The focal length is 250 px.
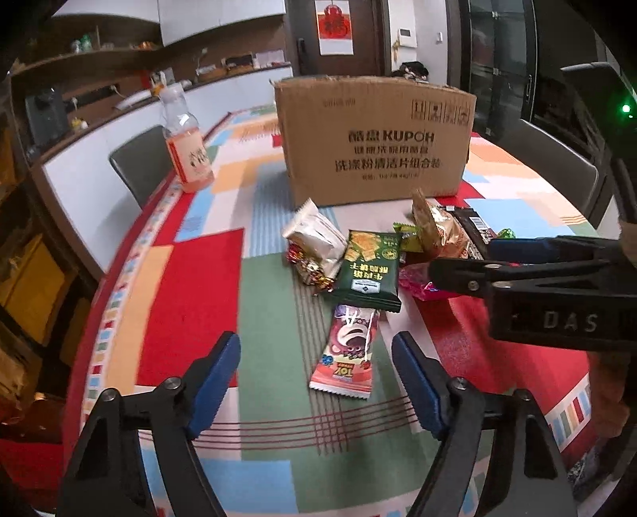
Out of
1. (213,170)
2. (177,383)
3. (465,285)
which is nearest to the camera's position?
(177,383)

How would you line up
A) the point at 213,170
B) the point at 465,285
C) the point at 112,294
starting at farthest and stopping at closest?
1. the point at 213,170
2. the point at 112,294
3. the point at 465,285

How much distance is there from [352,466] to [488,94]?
2125mm

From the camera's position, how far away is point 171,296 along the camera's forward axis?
8.48 inches

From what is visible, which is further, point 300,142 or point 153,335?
point 300,142

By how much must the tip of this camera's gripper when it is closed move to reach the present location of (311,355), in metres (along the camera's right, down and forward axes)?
(-0.003, 0.026, 0.038)

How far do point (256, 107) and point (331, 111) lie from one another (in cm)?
111.3

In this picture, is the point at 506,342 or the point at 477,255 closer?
the point at 506,342

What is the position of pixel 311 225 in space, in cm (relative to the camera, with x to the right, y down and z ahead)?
(-0.3, -3.9, 20.8)

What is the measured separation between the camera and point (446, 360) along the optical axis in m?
0.153

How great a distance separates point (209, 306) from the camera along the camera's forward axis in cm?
20.4

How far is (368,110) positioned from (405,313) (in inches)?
7.70

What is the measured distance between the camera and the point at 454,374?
14.4 centimetres

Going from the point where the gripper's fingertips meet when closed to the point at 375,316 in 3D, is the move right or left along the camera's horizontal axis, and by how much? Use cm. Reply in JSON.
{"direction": "right", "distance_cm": 4.4}

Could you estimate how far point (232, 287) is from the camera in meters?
0.219

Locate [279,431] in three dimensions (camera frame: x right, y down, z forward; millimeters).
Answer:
(-23, 103, 132)

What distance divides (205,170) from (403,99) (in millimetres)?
326

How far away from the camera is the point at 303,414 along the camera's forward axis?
5.49 inches

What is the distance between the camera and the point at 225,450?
122 mm

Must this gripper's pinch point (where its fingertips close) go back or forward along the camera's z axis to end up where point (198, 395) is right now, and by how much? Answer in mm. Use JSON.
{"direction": "back", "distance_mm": 61}

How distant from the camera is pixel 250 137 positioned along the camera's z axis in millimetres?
567

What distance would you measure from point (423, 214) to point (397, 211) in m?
0.088

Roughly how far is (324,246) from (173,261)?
0.585ft

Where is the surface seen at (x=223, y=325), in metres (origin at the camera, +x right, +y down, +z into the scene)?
(-0.077, 0.046, 0.190)

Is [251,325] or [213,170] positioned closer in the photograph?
[251,325]

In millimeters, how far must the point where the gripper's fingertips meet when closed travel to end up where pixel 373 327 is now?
56

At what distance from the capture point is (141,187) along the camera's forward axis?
61.8cm
